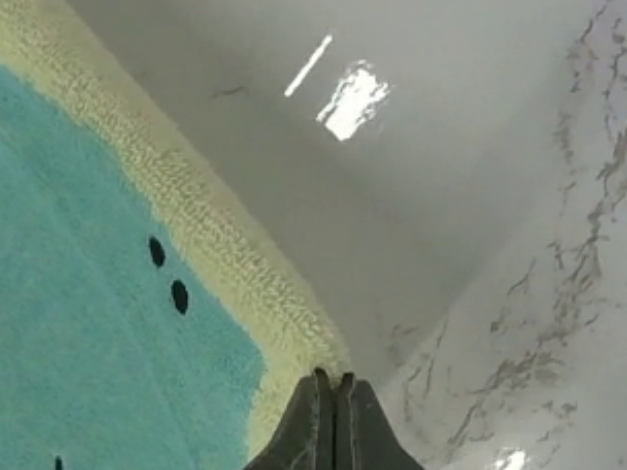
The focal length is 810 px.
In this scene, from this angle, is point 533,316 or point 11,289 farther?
point 11,289

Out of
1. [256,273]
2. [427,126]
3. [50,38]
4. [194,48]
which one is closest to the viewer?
[256,273]

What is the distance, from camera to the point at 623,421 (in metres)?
0.199

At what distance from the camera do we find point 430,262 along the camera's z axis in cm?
21.5

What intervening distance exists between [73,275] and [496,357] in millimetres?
126

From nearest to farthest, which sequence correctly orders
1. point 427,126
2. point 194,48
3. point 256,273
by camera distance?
point 256,273 → point 427,126 → point 194,48

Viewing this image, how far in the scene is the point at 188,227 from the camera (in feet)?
0.574

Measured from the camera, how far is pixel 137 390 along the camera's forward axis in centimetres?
23.6

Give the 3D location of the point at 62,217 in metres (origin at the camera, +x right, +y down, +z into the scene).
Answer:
(-0.073, -0.005, 0.240)

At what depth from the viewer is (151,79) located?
0.242 meters

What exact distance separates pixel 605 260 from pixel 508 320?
0.095ft

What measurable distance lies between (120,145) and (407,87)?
0.077 meters

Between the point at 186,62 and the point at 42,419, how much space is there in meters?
0.118

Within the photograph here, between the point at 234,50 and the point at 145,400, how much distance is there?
0.104 m

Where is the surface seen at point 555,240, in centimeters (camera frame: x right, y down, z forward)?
(6.2, 0.1, 20.3)

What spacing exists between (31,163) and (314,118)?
0.280 feet

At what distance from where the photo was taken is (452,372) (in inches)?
8.44

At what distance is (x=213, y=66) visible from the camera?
0.235m

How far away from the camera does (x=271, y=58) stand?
0.749ft

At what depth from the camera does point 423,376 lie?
217 mm

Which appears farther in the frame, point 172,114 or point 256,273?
point 172,114

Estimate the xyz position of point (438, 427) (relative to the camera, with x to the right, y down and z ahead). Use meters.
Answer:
(0.034, 0.053, 0.216)

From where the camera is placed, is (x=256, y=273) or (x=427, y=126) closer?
(x=256, y=273)
